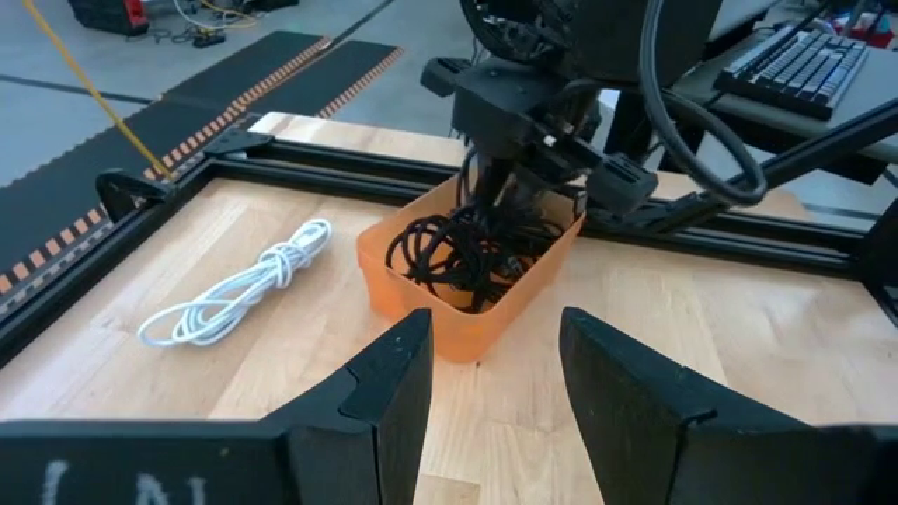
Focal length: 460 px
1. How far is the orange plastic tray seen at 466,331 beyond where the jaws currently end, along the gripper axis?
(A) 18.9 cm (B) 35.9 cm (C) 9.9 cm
(A) 18.9 cm
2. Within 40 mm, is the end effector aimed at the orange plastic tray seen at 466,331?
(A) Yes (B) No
(B) No
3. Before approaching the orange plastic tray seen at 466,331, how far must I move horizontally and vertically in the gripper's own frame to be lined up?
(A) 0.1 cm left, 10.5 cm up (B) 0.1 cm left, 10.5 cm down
(B) 0.1 cm left, 10.5 cm down
